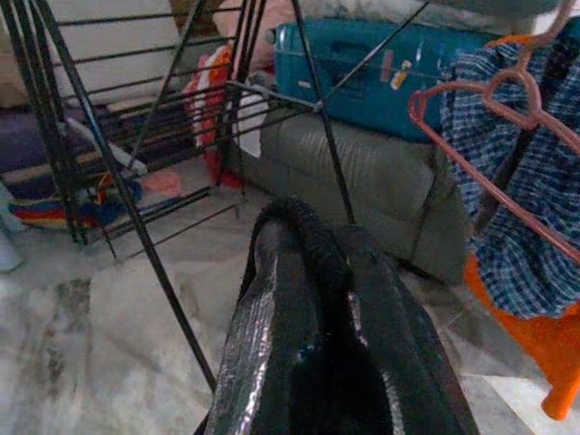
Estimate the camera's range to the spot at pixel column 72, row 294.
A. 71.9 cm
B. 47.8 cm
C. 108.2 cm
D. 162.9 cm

C. 108.2 cm

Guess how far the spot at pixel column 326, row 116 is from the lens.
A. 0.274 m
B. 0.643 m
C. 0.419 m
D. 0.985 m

D. 0.985 m

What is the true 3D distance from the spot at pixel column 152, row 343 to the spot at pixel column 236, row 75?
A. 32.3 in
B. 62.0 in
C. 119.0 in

A. 32.3 in

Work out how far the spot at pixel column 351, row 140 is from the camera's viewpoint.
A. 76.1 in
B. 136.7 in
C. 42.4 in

C. 42.4 in

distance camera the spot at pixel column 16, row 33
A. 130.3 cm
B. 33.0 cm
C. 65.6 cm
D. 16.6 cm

C. 65.6 cm

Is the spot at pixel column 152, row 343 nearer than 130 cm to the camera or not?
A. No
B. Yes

B. Yes

